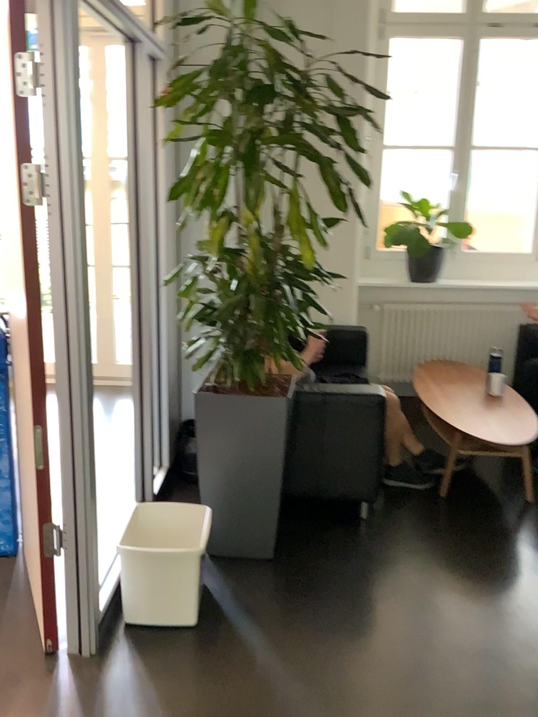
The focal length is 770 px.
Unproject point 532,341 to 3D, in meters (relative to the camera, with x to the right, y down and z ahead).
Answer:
(1.64, -0.10, 4.87)

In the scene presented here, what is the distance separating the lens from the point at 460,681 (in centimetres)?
252

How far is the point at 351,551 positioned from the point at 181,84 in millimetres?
2062

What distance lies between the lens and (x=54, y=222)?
89.2 inches

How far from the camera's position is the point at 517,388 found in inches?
190

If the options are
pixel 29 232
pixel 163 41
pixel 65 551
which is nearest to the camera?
pixel 29 232

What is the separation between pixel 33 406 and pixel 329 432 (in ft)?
5.11

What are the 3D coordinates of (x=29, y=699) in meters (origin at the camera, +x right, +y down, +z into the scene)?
(-0.74, 1.06, 2.33)

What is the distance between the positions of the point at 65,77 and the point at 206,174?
77cm

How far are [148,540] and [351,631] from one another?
31.9 inches

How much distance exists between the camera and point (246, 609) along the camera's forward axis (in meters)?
2.91

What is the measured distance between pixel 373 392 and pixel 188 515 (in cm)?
110

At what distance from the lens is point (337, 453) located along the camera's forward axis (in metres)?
3.60

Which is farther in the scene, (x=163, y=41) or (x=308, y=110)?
(x=163, y=41)

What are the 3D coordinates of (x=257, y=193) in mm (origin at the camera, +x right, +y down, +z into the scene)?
(-44, -614, 2893)

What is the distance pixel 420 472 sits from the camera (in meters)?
4.25

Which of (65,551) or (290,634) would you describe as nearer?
(65,551)

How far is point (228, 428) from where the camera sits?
10.3 ft

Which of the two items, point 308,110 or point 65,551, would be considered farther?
point 308,110

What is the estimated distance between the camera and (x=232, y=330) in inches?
121

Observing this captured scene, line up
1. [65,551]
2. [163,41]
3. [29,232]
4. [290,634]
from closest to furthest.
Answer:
[29,232]
[65,551]
[290,634]
[163,41]

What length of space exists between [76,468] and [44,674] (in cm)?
70

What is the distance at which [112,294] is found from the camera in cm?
331
